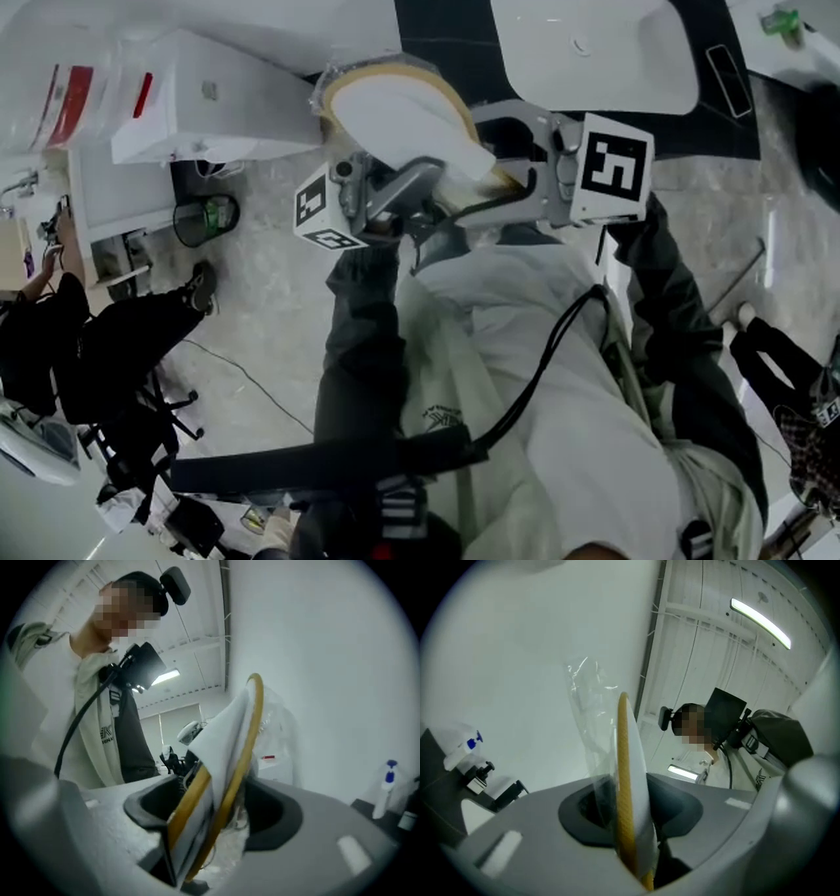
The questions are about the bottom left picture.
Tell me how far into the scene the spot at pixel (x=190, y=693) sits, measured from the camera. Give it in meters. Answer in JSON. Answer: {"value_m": 3.43}
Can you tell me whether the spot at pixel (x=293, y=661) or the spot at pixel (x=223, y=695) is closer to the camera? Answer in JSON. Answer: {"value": "spot at pixel (x=293, y=661)"}
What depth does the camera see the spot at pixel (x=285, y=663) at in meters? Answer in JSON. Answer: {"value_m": 0.46}
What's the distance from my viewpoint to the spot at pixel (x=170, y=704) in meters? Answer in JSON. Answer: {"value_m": 3.56}
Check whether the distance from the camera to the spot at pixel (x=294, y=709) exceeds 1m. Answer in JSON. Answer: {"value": false}
